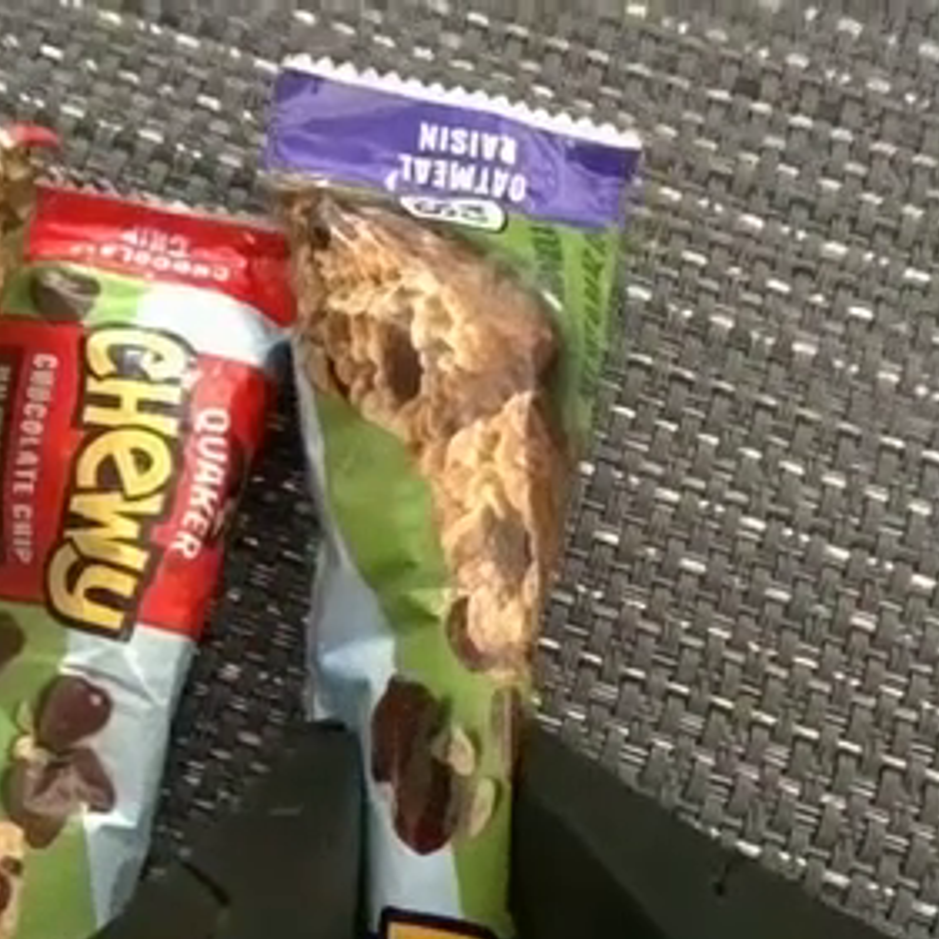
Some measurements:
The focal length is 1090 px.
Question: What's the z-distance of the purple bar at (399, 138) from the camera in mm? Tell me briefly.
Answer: Looks like 115 mm.

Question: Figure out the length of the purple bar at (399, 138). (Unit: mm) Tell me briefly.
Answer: Approximately 39 mm.

